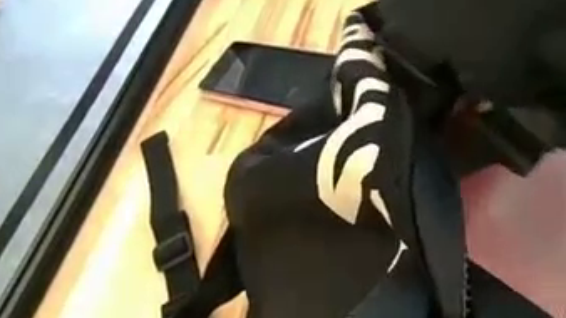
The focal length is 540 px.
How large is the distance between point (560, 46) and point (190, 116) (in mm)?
474

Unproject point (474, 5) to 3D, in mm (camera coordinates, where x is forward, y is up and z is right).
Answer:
(141, 41, 51)

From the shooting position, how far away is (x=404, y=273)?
8.8 cm

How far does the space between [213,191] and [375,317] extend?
0.432 metres

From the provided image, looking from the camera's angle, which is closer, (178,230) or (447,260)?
(447,260)

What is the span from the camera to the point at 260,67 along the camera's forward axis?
1.861 feet

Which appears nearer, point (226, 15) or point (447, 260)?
point (447, 260)

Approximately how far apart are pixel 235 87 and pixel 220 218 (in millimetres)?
151

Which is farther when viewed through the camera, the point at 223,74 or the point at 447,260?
the point at 223,74

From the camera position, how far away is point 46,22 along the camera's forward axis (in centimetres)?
278.4

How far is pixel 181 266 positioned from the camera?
1.494ft

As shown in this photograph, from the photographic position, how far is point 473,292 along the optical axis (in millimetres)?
79

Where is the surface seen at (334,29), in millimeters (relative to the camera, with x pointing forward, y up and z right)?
(559, 132, 54)

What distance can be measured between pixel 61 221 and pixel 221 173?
0.149m

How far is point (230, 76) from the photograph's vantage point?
0.579 m

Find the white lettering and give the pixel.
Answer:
(365,134)

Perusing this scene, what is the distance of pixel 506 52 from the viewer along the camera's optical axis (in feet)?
0.456

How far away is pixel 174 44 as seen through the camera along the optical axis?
26.08 inches
